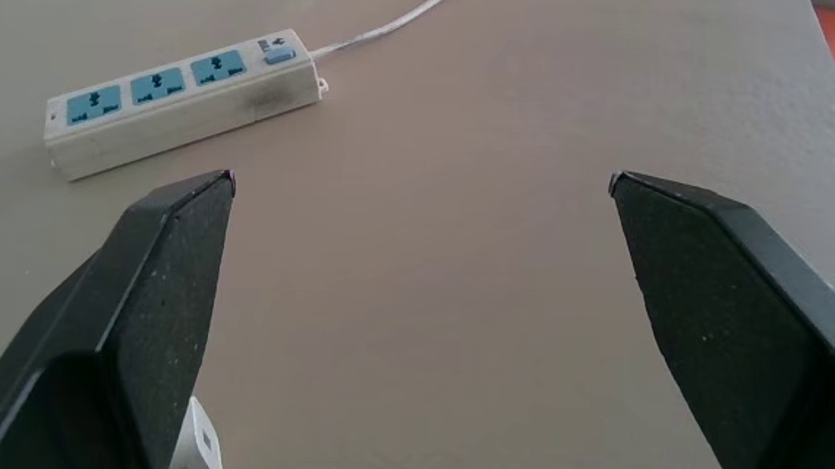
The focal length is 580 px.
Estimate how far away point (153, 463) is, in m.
0.068
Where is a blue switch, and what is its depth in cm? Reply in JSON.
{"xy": [276, 56], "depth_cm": 38.7}
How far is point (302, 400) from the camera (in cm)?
24.1
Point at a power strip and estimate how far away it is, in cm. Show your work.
Position in the image: (110, 123)
Edges: (45, 144), (312, 60)
Apparent span = √((312 − 45)² + (144 − 60)²) = 280 px
True span ≈ 17.2 cm
Depth = focal length × true span ÷ apparent span = 580 × 17.2 ÷ 280 = 35.6 cm
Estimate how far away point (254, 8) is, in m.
0.527
